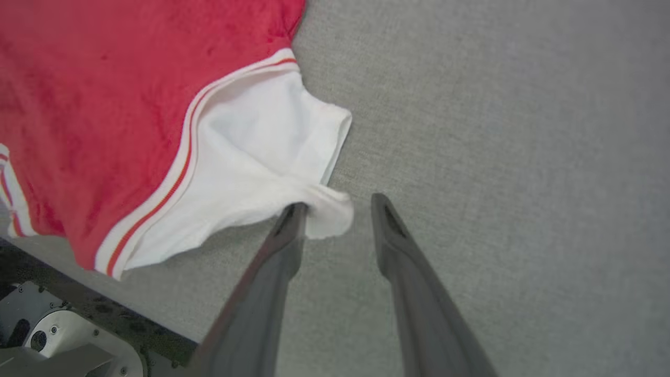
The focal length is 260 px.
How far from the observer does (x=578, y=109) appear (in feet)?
0.561

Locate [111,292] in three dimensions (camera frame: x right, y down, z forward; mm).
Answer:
(-131, 63, 146)

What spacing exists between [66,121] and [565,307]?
333 millimetres

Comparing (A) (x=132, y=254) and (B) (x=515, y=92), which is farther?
(B) (x=515, y=92)

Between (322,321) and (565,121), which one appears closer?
(322,321)

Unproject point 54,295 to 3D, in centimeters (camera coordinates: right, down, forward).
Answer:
(-17.0, 6.7, 14.6)

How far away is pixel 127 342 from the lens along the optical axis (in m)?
0.140

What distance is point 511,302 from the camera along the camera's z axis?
0.483 feet

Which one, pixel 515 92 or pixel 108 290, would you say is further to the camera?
pixel 515 92

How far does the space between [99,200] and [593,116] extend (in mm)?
331

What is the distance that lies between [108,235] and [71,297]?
0.150 ft

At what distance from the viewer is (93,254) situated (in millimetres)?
143

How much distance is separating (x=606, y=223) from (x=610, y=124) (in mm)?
71

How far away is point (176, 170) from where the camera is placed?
6.03 inches

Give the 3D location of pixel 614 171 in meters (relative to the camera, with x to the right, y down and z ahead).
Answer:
(0.192, -0.010, 0.164)

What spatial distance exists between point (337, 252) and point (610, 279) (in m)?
0.174

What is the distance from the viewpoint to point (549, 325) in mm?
146

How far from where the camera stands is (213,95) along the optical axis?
0.514 ft

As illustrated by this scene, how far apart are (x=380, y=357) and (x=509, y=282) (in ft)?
0.288

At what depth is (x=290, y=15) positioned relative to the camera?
16.5cm

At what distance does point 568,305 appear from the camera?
0.148 metres
